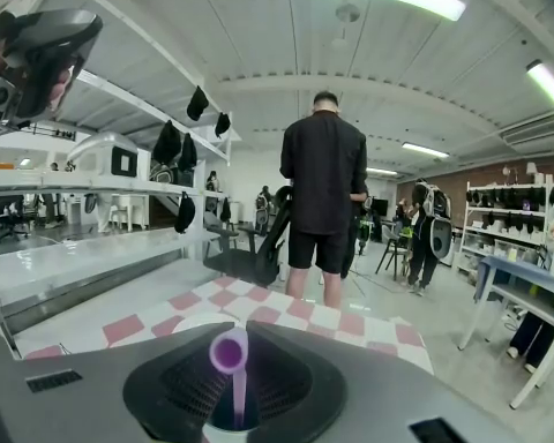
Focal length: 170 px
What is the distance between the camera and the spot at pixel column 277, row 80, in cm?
Its depth is about 222.8cm.

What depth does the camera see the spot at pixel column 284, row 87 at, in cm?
225.9cm or so.

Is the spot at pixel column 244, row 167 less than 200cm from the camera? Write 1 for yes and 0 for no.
0

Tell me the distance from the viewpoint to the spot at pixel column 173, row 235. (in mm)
The depth is 1292mm.

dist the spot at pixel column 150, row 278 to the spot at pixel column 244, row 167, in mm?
Close to 4169mm.

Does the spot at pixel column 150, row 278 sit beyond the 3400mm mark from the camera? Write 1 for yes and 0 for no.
0

